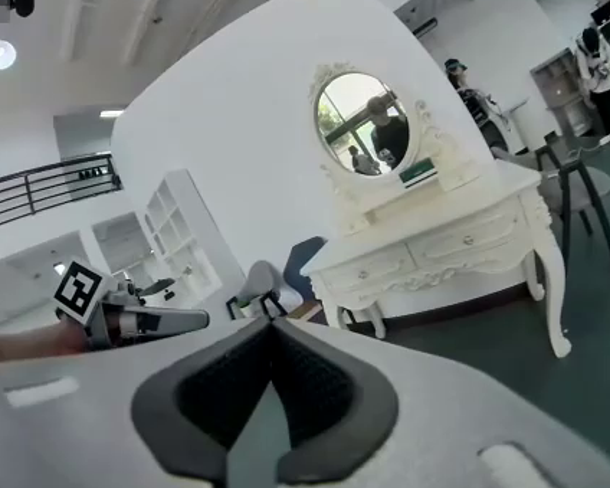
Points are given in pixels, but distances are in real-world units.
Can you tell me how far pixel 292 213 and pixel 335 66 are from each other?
0.904 m

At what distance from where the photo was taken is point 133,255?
12.074 ft

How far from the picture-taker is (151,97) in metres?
1.660

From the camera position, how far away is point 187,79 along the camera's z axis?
1.359m

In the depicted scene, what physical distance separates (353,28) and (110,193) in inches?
155.26

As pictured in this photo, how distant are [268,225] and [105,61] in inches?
222.48

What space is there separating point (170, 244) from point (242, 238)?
92.7 centimetres

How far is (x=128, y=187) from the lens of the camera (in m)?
2.685

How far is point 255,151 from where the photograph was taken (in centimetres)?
135.7

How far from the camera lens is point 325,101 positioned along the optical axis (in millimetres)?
1018

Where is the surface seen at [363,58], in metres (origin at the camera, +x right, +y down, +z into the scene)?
(0.318, -0.882, 0.832)

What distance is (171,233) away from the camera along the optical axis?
1.927 metres

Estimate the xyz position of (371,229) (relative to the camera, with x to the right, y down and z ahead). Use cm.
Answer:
(31.6, -6.4, 102.0)

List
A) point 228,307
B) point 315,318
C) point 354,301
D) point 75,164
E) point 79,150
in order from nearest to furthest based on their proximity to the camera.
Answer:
point 354,301, point 315,318, point 228,307, point 75,164, point 79,150

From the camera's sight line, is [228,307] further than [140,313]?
Yes

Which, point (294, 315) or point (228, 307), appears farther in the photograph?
point (228, 307)

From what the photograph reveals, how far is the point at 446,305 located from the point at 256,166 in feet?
4.875

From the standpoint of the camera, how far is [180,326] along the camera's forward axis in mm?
224

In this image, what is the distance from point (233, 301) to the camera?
1.757 meters

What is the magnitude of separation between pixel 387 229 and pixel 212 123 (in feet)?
4.839

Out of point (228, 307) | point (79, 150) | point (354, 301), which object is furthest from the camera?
point (79, 150)

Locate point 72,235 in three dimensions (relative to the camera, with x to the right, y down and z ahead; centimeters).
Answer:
(-337.6, -0.6, 213.7)

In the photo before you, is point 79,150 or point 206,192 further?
point 79,150
